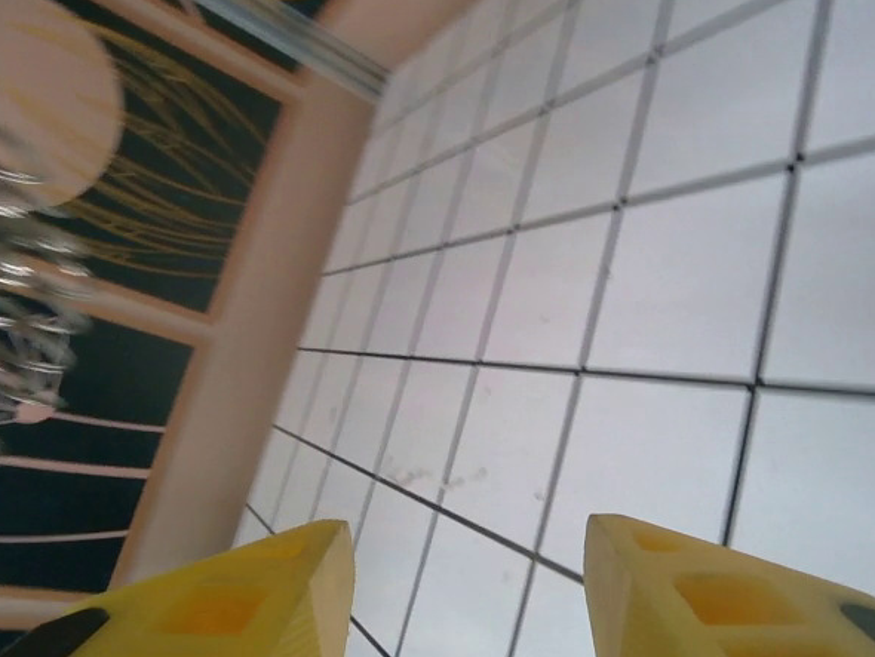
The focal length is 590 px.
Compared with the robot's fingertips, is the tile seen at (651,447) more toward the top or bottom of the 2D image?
top
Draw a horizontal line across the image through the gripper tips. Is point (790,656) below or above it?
below
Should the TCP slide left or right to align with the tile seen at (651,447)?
right
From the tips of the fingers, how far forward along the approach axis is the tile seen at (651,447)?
14.7 cm
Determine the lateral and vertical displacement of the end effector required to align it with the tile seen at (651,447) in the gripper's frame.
8.7 cm right and 9.4 cm down
